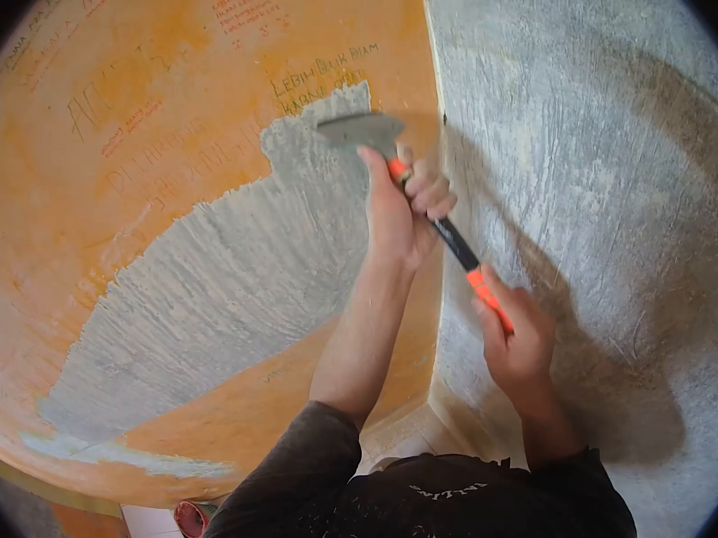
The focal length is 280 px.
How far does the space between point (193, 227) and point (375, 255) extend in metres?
0.198

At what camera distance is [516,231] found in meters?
0.305

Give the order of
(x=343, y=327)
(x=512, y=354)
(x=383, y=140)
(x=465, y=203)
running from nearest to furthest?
(x=512, y=354) → (x=383, y=140) → (x=343, y=327) → (x=465, y=203)

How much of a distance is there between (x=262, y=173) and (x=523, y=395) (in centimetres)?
36.1

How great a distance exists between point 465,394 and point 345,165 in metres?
0.852

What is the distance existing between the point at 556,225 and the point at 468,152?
0.468 ft

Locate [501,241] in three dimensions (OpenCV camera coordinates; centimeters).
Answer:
(19.6, -3.9, 34.3)

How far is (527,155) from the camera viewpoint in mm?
227

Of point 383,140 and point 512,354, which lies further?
point 383,140

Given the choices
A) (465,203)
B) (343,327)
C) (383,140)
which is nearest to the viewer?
(383,140)

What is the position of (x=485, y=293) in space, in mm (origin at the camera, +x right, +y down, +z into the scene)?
(128, 24, 259)

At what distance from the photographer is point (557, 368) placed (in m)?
0.319

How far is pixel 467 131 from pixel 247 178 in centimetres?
26.0

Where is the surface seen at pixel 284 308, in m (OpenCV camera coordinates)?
(-0.114, 0.060, 0.408)

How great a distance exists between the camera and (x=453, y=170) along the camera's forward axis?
1.174 feet

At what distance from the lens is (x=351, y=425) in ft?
1.016

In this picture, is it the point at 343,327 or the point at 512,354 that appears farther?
the point at 343,327

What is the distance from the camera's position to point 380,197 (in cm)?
24.9

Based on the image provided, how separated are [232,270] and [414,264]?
21.8cm

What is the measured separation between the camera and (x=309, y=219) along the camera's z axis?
0.332 metres

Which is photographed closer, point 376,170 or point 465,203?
point 376,170

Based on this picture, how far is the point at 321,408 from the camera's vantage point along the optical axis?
1.048 feet

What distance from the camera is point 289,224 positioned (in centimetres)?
32.1
